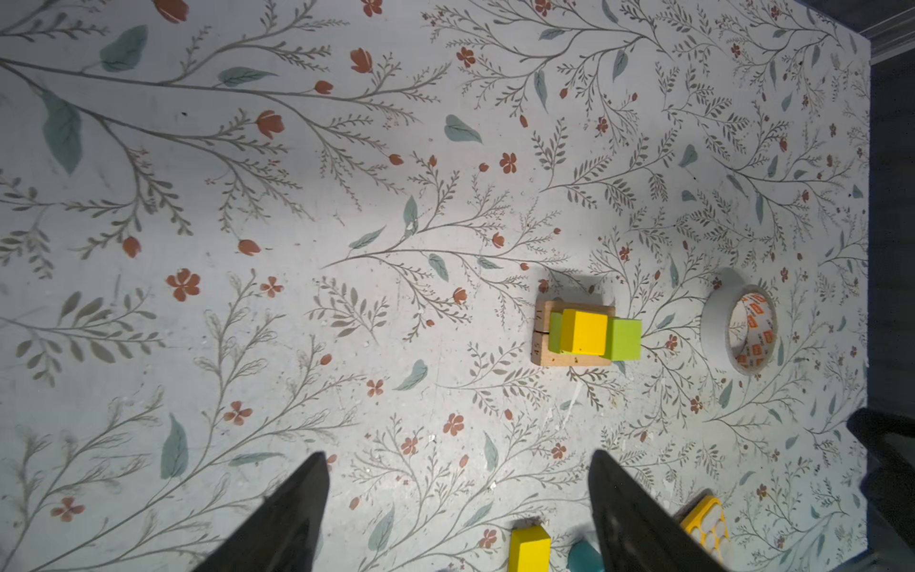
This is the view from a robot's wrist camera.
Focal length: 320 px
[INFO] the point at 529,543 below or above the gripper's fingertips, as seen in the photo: Below.
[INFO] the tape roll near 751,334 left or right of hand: Right.
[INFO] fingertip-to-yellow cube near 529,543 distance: 22.5 centimetres.
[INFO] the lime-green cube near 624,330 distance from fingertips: 20.6 centimetres.
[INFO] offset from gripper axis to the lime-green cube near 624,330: Right by 13.3 centimetres, then down by 5.4 centimetres.
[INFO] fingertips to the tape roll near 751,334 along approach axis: 24.5 centimetres.
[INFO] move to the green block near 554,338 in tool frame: Right by 7.9 centimetres, then down by 6.2 centimetres, then forward by 14.9 centimetres.
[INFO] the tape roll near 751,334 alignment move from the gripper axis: Right by 34.5 centimetres, then down by 12.7 centimetres.
